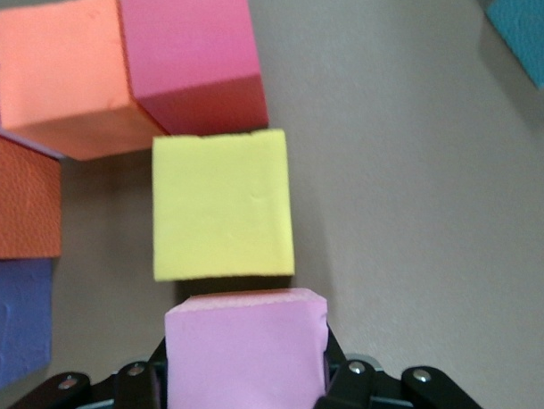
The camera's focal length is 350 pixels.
> Estimate the camera's range to pixel [440, 191].
Approximately 0.202 m
> Which is more close to camera, pixel [214, 323] or pixel [403, 154]?
Pixel [214, 323]
> How much distance separates the camera from pixel [366, 163]?
Approximately 0.206 m
> Can you estimate how far pixel [214, 323] is from pixel [440, 191]?
Approximately 0.153 m
> distance pixel [242, 166] and pixel [532, 376]
Approximately 0.195 m
> Range to pixel [242, 166]?
Approximately 0.150 m
> How far apart are pixel [403, 154] and pixel [366, 163] in real space, point to point?
Approximately 0.023 m
